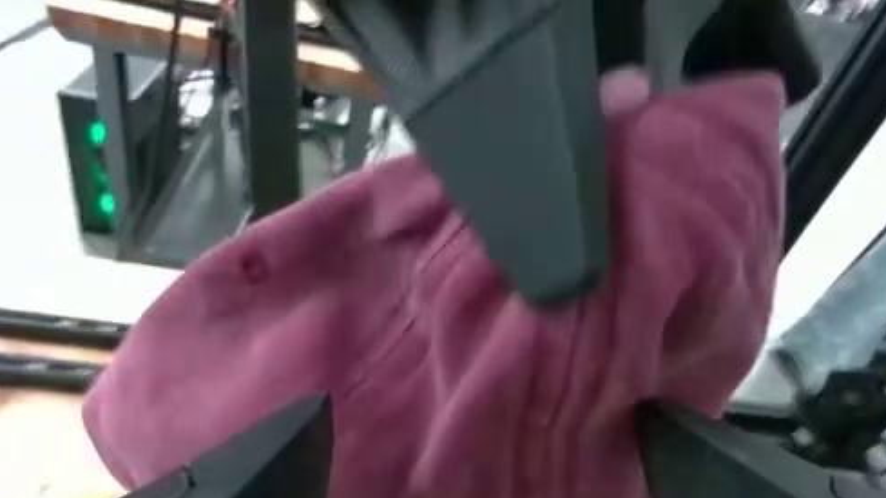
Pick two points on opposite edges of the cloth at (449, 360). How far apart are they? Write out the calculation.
Actual span ≈ 12.8 cm
Edge pixels: (115, 360), (751, 360)
Span in pixels = 751 - 115 = 636 px
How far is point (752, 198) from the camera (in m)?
0.092
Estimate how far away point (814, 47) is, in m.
0.151
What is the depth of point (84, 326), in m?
0.525
